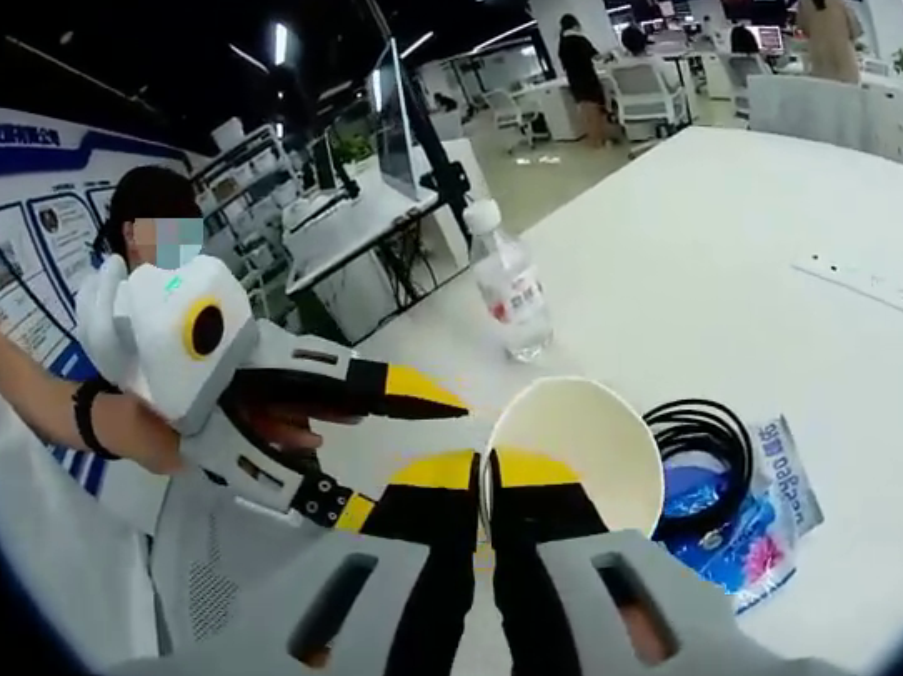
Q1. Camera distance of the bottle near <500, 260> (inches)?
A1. 12.2in

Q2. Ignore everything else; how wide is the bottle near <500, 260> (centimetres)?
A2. 5.2cm

